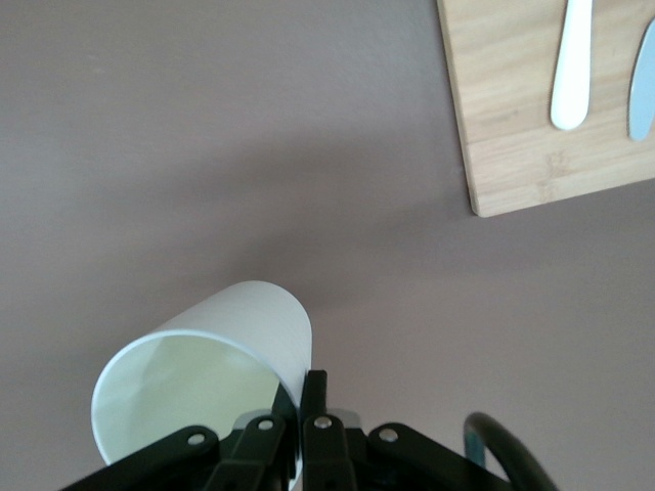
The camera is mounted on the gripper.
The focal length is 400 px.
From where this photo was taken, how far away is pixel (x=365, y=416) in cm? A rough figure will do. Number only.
37
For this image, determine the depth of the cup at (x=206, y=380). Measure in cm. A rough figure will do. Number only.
19
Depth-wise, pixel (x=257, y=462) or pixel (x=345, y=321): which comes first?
pixel (x=257, y=462)
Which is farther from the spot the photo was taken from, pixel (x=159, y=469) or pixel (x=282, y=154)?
pixel (x=282, y=154)
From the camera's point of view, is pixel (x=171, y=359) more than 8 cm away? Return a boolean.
True
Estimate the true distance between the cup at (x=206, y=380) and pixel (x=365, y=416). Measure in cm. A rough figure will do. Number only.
22
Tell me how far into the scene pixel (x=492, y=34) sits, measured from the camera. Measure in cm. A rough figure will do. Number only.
25
